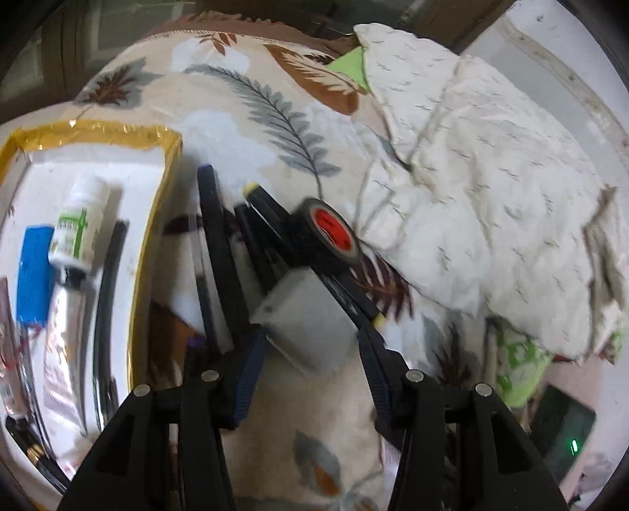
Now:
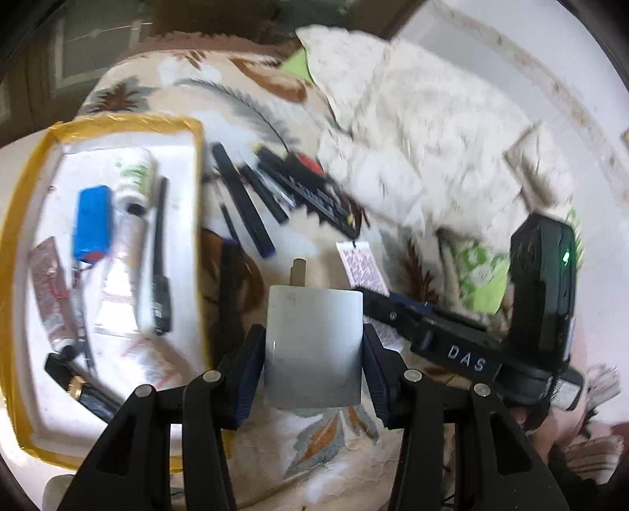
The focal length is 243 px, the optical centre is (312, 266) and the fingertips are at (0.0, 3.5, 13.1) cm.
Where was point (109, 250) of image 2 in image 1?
[48, 325]
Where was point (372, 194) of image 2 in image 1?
[426, 268]
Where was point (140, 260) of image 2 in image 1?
[81, 349]
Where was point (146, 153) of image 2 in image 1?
[96, 184]
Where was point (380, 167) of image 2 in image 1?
[445, 230]
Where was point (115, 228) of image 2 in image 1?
[51, 299]
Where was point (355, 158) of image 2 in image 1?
[411, 212]
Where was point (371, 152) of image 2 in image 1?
[435, 204]
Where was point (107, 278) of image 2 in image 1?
[46, 364]
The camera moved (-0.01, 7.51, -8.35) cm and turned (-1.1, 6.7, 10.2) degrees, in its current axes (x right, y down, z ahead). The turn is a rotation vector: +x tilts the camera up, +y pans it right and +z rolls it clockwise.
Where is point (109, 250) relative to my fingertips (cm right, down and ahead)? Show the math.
In image 1: (48, 325)
Lens distortion: too large to triangulate
Depth ≈ 13.8 cm
Right of the camera ≈ -15.5 cm
Down from the camera ≈ -1.2 cm
Offset = (right, down, depth) − fingertips = (-15.5, -1.2, 13.8) − (0.0, 3.5, 13.1) = (-15.5, -4.7, 0.7) cm
If I closed now, would that point be between the fingertips? no
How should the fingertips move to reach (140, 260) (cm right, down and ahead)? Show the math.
In image 1: (81, 349)
Lens distortion: too large to triangulate
Depth ≈ 15.3 cm
Right of the camera ≈ -13.2 cm
Down from the camera ≈ -0.5 cm
Offset = (right, down, depth) − fingertips = (-13.2, -0.5, 15.3) − (0.0, 3.5, 13.1) = (-13.2, -4.0, 2.2) cm
If I closed now, would that point be between the fingertips? no
